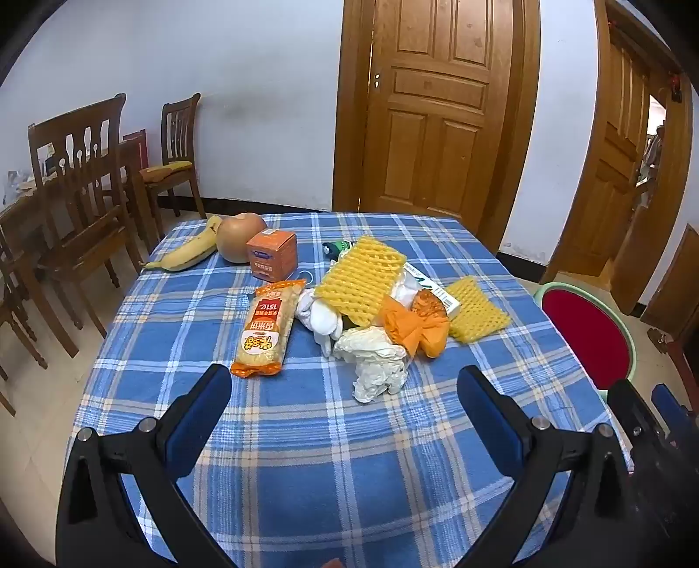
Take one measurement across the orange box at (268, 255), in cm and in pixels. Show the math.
True span ≈ 5.7 cm
Edge pixels: (248, 256), (296, 254)
Apparent span = √((296 - 248)² + (256 - 254)²) = 48 px
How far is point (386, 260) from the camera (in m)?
0.25
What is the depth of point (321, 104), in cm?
114.7
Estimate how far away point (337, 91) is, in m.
1.08
